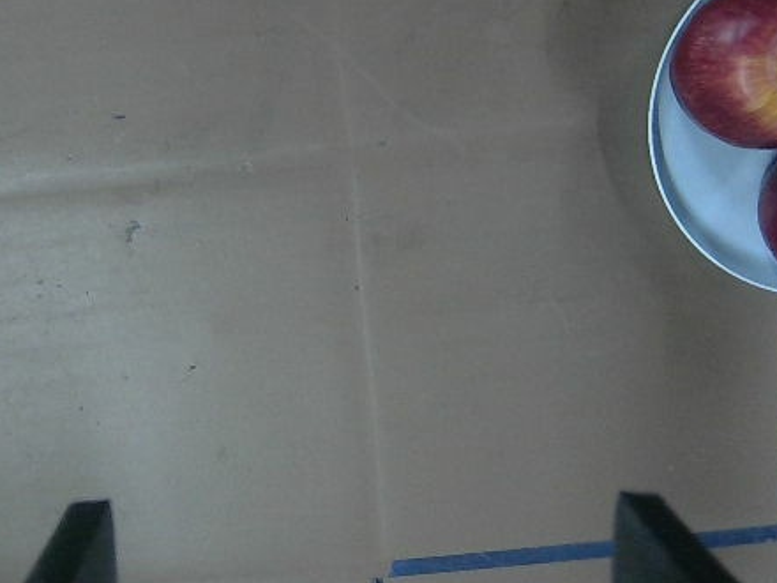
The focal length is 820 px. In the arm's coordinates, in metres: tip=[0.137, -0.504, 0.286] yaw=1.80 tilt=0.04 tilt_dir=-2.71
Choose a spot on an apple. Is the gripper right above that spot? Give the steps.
Apple: pixel (767, 53)
Going straight down, the gripper lands at: (330, 296)
Error right in the image ≈ 0.192 m
Error up in the image ≈ 0.115 m
Image right, in the arm's axes = (cos(yaw), sin(yaw)) = (cos(1.80), sin(1.80)) = (-0.227, 0.974)
Image up, in the arm's axes = (-sin(yaw), cos(yaw)) = (-0.974, -0.227)
Move = error right · image right + error up · image up = 0.192 · (-0.227, 0.974) + 0.115 · (-0.974, -0.227) = (-0.156, 0.161) m
Goal = tip + move = (0.137, -0.504) + (-0.156, 0.161) = (-0.019, -0.343) m
Distance to move = √((-0.156)² + 0.161²) = 0.224 m
Lined up (within 0.02 m)? 0.224 ≥ 0.02, so no
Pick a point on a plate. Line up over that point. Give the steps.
Plate: pixel (709, 181)
Going straight down, the gripper lands at: (330, 296)
Error right in the image ≈ 0.199 m
Error up in the image ≈ 0.058 m
Image right, in the arm's axes = (cos(yaw), sin(yaw)) = (cos(1.80), sin(1.80)) = (-0.227, 0.974)
Image up, in the arm's axes = (-sin(yaw), cos(yaw)) = (-0.974, -0.227)
Move = error right · image right + error up · image up = 0.199 · (-0.227, 0.974) + 0.058 · (-0.974, -0.227) = (-0.102, 0.181) m
Goal = tip + move = (0.137, -0.504) + (-0.102, 0.181) = (0.035, -0.323) m
Distance to move = √((-0.102)² + 0.181²) = 0.208 m
Lined up before moving (within 0.02 m)? 0.208 ≥ 0.02, so no
